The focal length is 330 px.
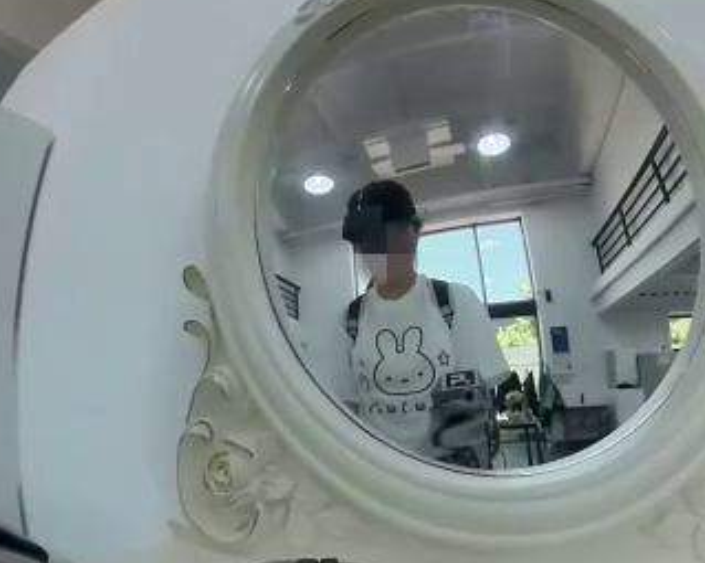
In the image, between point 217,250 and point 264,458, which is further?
point 217,250

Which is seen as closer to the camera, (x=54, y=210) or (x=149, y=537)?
(x=149, y=537)

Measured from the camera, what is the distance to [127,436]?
1.215 ft

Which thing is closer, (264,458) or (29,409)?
(264,458)

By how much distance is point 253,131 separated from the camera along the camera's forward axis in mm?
395

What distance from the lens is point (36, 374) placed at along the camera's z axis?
21.16 inches

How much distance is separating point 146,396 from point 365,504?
1.060 feet

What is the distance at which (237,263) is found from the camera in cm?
33.0

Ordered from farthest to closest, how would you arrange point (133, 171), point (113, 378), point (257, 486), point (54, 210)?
point (54, 210)
point (133, 171)
point (113, 378)
point (257, 486)

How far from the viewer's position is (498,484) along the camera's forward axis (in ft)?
0.68

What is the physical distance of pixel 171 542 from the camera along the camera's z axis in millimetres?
267

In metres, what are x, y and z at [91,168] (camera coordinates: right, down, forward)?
(-0.540, -0.280, 0.620)

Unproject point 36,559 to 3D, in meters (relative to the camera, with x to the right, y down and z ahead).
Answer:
(-0.229, 0.179, 0.118)

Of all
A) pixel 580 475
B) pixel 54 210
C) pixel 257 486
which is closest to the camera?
pixel 580 475

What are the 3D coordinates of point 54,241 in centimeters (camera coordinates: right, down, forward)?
(-67.3, -14.1, 62.7)

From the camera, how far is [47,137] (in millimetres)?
836

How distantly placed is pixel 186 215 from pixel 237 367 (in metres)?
0.23

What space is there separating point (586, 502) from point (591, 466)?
27 millimetres

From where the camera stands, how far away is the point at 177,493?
0.30 meters

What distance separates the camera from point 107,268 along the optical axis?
48.3cm

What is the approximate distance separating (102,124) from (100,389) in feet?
2.03

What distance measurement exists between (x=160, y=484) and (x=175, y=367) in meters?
0.15

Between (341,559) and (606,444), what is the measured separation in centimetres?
24.1
